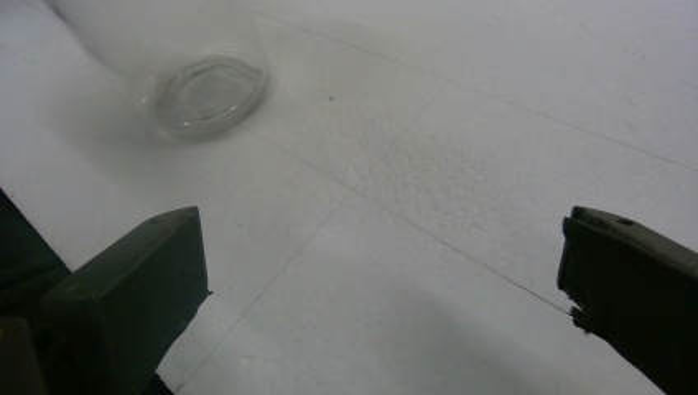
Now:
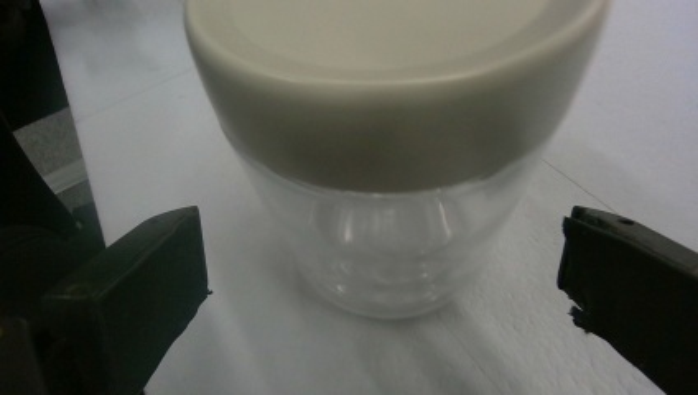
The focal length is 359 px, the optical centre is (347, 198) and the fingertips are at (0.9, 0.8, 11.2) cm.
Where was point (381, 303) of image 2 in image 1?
[214, 123]
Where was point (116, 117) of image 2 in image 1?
out of view
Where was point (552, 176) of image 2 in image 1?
[325, 46]
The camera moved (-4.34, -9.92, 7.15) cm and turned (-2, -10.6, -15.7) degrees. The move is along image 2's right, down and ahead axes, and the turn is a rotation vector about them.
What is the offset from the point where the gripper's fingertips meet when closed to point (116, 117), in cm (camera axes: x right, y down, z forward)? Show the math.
Match in image 1: out of view, so can't triangulate
Depth ≈ 22.8 cm
Right of the camera ≈ -14.9 cm
Down from the camera ≈ -5.2 cm
Offset = (right, down, depth) - fingertips = (-14.9, -5.2, 22.8) - (0.9, 0.8, 11.2) = (-15.8, -6.0, 11.6) cm
Between the fingers? no
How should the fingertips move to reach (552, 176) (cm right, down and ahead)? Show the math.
Match in image 1: (325, 46)
Lens distortion: small
Corrected for the turn = (325, 46) rotated by (2, 10.6, 15.7) degrees = (436, 37)
Disparity in y = 37 - 176 = -139 px
Pixels from centre = 37 - 198 = -161 px
Depth = (focal length × move down - pixels from centre × move ahead) / disparity = (359 × (-9.92) - (-161) × 7.15) / (-139) = (-3561.28 - (-1151.15)) / (-139) = -2410.13 / (-139) = 17.3 cm
Right of the camera = (x - centre x) × depth / focal length = (552 - 347) × 17.3 / 359 = 9.9 cm
Down from the camera = (y - centre y) × depth / focal length = (176 - 198) × 17.3 / 359 = -1.1 cm
Offset = (right, down, depth) - fingertips = (9.9, -1.1, 17.3) - (0.9, 0.8, 11.2) = (9.0, -1.9, 6.1) cm
Between the fingers? no
